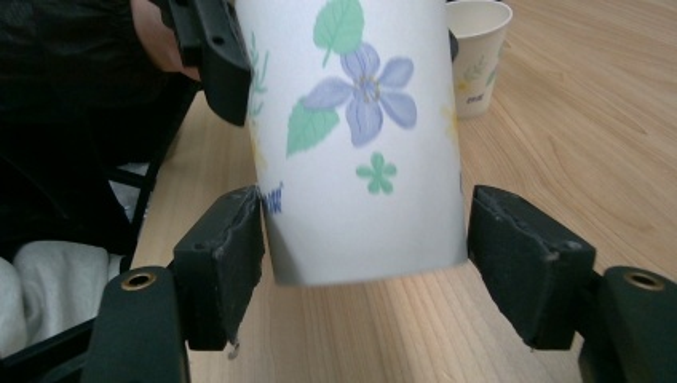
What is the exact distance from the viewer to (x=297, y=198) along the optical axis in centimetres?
9.0

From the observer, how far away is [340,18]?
82 millimetres

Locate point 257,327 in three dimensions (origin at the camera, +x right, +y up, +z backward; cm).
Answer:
(-5.0, -8.5, -21.6)

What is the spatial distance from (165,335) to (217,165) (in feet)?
1.027

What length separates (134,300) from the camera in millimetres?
62

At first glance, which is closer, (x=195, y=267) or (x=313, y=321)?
(x=195, y=267)

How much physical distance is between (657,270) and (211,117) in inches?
16.71

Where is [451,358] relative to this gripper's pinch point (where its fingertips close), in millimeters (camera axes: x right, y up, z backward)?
(50, -81, -68)

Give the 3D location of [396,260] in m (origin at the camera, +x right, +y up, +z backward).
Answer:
(0.015, -0.017, -0.086)

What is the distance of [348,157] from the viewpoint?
0.281 feet

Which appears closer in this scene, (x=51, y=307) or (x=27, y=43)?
(x=27, y=43)

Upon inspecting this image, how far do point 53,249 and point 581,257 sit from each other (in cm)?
39.8

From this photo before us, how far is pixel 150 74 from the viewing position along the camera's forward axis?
0.795ft

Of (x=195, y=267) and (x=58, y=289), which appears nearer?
(x=195, y=267)

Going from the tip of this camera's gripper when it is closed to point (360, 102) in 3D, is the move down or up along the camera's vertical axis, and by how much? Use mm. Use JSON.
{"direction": "up", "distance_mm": 27}

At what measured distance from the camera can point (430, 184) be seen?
3.51 inches

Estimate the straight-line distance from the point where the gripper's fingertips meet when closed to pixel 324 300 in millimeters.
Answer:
124

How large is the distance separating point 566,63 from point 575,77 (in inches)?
1.12

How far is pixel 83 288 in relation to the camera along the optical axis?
29.5 cm

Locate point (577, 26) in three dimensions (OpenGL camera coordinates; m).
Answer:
(0.269, 0.185, -0.386)

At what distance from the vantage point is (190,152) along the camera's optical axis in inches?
14.89

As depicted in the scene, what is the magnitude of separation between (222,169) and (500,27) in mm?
268

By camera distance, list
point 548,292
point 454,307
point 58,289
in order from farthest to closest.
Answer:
point 58,289, point 454,307, point 548,292

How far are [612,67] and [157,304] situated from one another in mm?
410

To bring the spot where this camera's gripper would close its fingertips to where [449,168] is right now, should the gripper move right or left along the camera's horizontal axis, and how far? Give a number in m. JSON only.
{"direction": "right", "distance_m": 0.021}

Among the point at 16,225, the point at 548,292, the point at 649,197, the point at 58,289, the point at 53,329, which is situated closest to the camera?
the point at 548,292

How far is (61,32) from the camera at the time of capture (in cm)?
22.2
